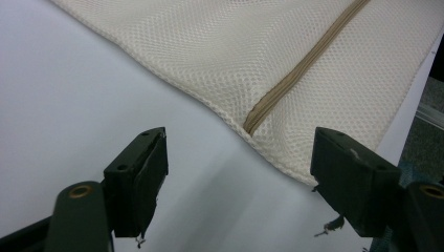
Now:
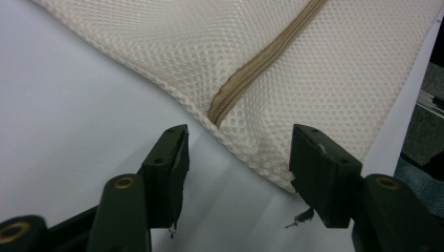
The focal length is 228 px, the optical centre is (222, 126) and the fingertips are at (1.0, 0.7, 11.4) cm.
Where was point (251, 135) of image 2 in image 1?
[277, 142]
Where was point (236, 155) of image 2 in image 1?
[264, 158]
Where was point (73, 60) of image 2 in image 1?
[137, 81]
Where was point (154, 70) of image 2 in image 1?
[202, 92]
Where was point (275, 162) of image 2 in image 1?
[296, 163]
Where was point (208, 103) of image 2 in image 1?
[244, 117]
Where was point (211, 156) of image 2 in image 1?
[243, 158]
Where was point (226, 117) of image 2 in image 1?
[258, 128]
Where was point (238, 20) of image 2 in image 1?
[265, 54]
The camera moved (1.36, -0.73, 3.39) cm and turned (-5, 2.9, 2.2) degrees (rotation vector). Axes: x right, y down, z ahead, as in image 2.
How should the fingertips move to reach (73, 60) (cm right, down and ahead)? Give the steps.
Match in image 1: (137, 81)
Lens distortion: small
Corrected for the turn = (137, 81) rotated by (5, -2.9, -2.2) degrees = (119, 62)
Disparity in x = 119 - 73 = 46 px
Pixels from centre = 119 - 222 = -103 px
Depth = (focal length * move right - pixels from centre * move ahead) / disparity = (228 * 1.36 - (-103) * 3.39) / 46 = (310.08 - (-349.17)) / 46 = 659.25 / 46 = 14.3 cm
Right of the camera = (x - centre x) * depth / focal length = (73 - 222) * 14.3 / 228 = -9.3 cm
Down from the camera = (y - centre y) * depth / focal length = (60 - 126) * 14.3 / 228 = -4.1 cm
From the fingertips = (right, down, depth) - fingertips = (-9.3, -4.1, 14.3) - (1.0, 0.7, 11.4) = (-10.3, -4.8, 2.9) cm
Between the fingers? no
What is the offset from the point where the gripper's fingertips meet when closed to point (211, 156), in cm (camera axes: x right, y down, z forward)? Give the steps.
Match in image 1: (243, 158)
Lens distortion: small
Corrected for the turn = (243, 158) rotated by (5, -2.9, -2.2) degrees = (232, 137)
Disparity in x = 232 - 211 = 21 px
Pixels from centre = 232 - 222 = 10 px
Depth = (focal length * move right - pixels from centre * move ahead) / disparity = (228 * 1.36 - 10 * 3.39) / 21 = (310.08 - 33.9) / 21 = 276.18 / 21 = 13.2 cm
Right of the camera = (x - centre x) * depth / focal length = (211 - 222) * 13.2 / 228 = -0.6 cm
Down from the camera = (y - centre y) * depth / focal length = (156 - 126) * 13.2 / 228 = 1.7 cm
From the fingertips = (right, down, depth) - fingertips = (-0.6, 1.7, 13.2) - (1.0, 0.7, 11.4) = (-1.6, 1.0, 1.8) cm
Between the fingers? maybe
